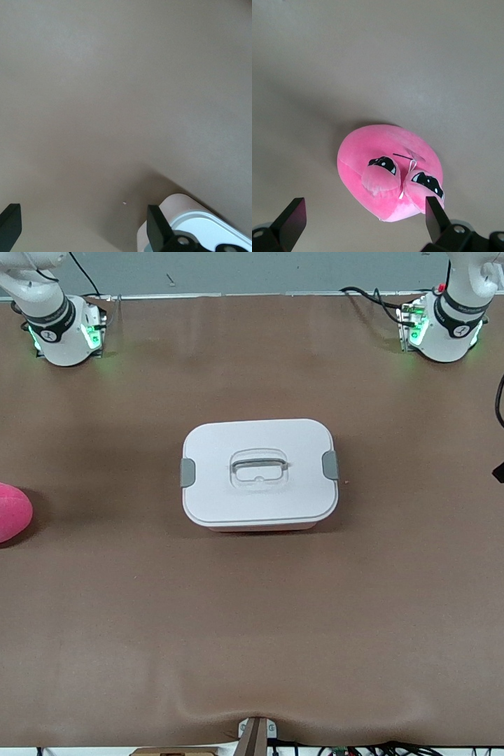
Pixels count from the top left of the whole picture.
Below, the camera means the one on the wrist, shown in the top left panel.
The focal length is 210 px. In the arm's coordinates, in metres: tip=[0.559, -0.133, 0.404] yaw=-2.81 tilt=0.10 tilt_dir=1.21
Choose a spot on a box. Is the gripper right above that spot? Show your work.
Box: at (195, 222)
Going straight down, the gripper lands at: (103, 132)
Offset right in the picture ≈ 0.188 m
Offset up in the picture ≈ -0.160 m
Picture right, in the arm's axes = (cos(yaw), sin(yaw)) = (cos(-2.81), sin(-2.81)) = (-0.946, -0.326)
Picture up, in the arm's axes = (-sin(yaw), cos(yaw)) = (0.326, -0.946)
Move = offset right × picture right + offset up × picture up = 0.188 × (-0.946, -0.326) + (-0.160) × (0.326, -0.946) = (-0.230, 0.090) m
Goal = tip + move = (0.559, -0.133) + (-0.230, 0.090) = (0.329, -0.043) m
Length of the move = √((-0.230)² + 0.090²) = 0.247 m
Lined up (within 0.02 m)? 0.247 ≥ 0.02, so no
